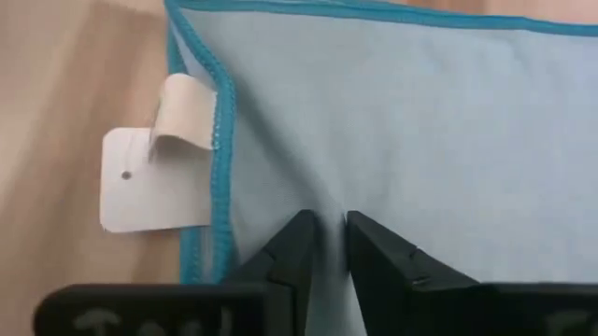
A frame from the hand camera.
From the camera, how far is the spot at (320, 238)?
0.110 m.

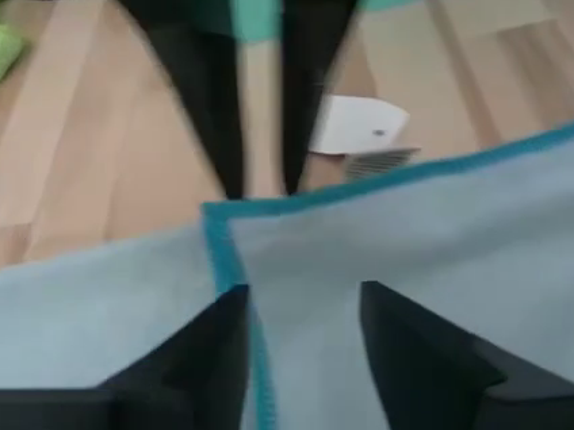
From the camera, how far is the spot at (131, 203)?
0.207 m.

